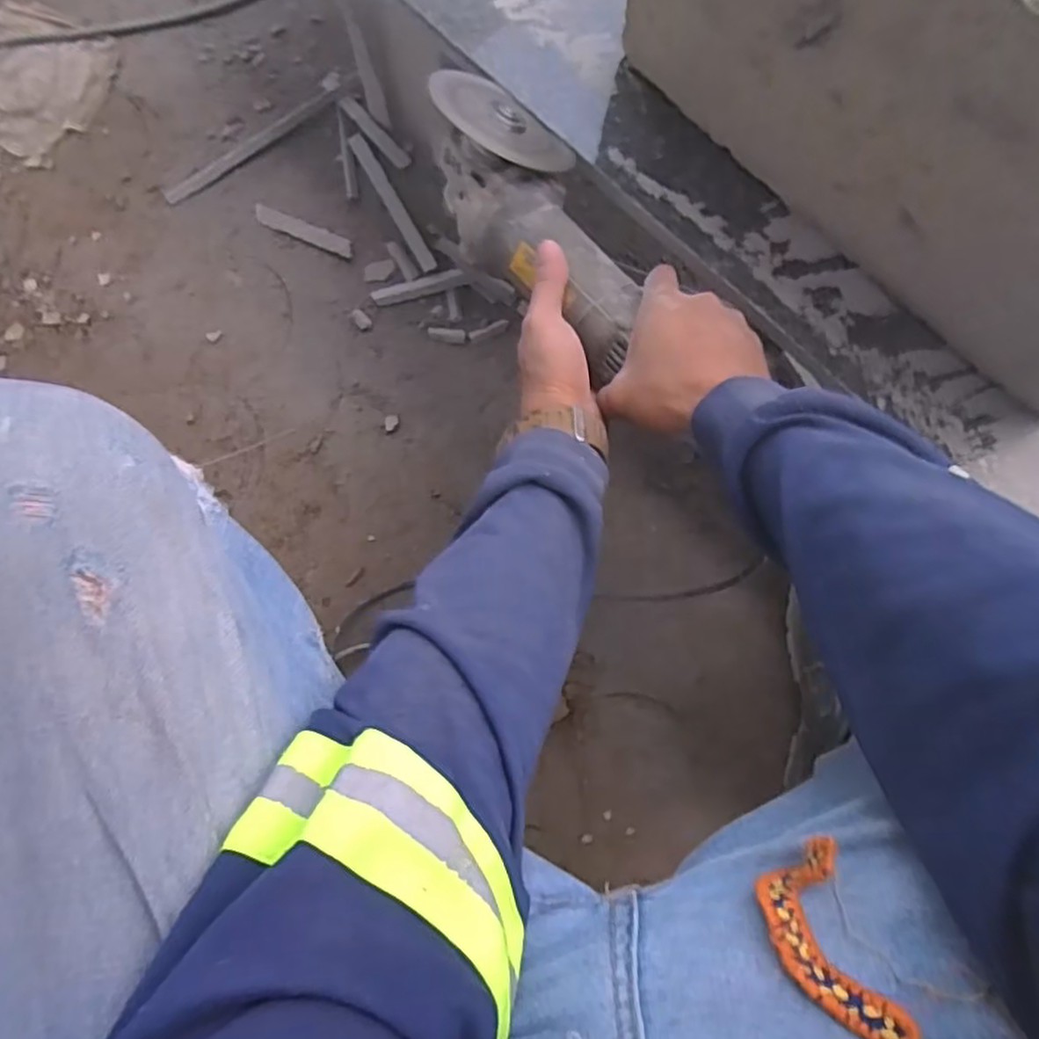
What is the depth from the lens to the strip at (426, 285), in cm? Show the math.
Opposite edges: (372, 301), (468, 275)
Actual size parallel to the image plane ≈ 10.7 cm
Size in pixels = √((468 - 372)² + (301 - 275)²) = 99 px
Focal length ≈ 680 px
Depth = focal length · actual size / size in pixels = 680 · 10.7 / 99 = 73.5 cm
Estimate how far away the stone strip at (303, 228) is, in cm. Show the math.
Opposite edges: (255, 211), (352, 251)
Actual size parallel to the image plane ≈ 11.4 cm
Size in pixels = √((352 - 255)² + (251 - 211)²) = 105 px
Depth = focal length · actual size / size in pixels = 680 · 11.4 / 105 = 73.8 cm
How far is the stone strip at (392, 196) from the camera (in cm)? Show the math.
Opposite edges: (353, 135), (432, 271)
Actual size parallel to the image plane ≈ 17.2 cm
Size in pixels = √((432 - 353)² + (271 - 135)²) = 157 px
Depth = focal length · actual size / size in pixels = 680 · 17.2 / 157 = 74.5 cm
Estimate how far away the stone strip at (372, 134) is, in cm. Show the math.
Opposite edges: (341, 98), (407, 166)
Actual size parallel to the image plane ≈ 10.6 cm
Size in pixels = √((407 - 341)² + (166 - 98)²) = 95 px
Depth = focal length · actual size / size in pixels = 680 · 10.6 / 95 = 75.9 cm
